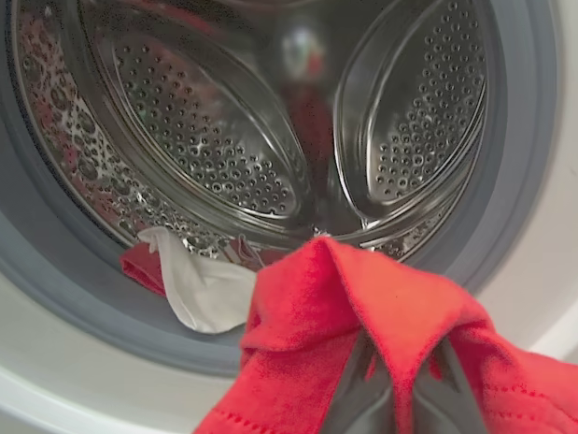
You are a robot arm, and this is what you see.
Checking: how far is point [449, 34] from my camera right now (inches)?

21.6 inches.

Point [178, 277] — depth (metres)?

0.344 metres.

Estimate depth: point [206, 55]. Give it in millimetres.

598 millimetres.

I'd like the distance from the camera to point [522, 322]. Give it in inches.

11.1 inches.

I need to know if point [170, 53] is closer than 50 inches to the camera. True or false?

True.

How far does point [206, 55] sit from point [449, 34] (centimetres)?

29.2 centimetres.

